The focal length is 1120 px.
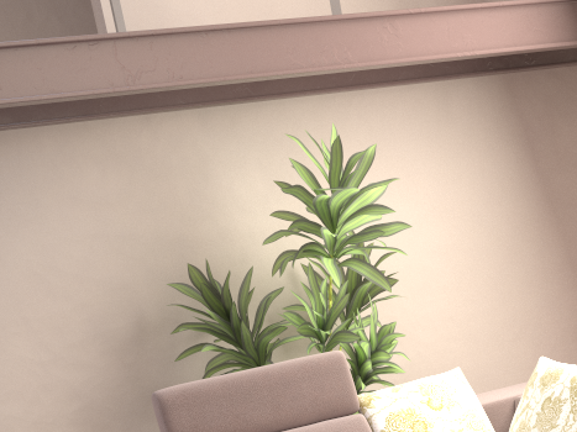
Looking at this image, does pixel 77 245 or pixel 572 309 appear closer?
pixel 77 245

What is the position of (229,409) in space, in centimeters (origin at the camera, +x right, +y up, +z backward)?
(-23, -72, -428)

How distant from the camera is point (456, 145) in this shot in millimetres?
5769

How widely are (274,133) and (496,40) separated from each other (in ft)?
3.59

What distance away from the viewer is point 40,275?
5014mm

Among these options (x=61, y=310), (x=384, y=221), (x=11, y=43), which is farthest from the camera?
(x=384, y=221)

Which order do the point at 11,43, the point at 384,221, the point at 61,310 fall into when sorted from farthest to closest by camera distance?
the point at 384,221 → the point at 61,310 → the point at 11,43

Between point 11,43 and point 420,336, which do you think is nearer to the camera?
point 11,43

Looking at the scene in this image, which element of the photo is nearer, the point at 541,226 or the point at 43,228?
the point at 43,228

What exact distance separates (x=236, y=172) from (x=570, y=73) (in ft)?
6.28

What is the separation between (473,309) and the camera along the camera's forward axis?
18.8ft

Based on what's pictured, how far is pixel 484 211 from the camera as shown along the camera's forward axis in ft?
19.0

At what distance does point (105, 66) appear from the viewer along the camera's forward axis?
4.47 metres

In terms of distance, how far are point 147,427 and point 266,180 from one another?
1260 millimetres

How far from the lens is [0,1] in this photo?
271 inches

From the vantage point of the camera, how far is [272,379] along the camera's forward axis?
14.3 feet

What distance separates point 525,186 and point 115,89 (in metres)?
2.36

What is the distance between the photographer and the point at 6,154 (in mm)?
5018

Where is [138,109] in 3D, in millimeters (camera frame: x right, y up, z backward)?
(-630, 434, -5214)

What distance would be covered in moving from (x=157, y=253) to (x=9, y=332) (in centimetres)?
72

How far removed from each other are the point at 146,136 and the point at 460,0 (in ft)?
5.89

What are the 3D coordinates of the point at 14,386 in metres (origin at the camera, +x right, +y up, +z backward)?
(-1.17, -0.73, -4.93)

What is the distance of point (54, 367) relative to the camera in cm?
500
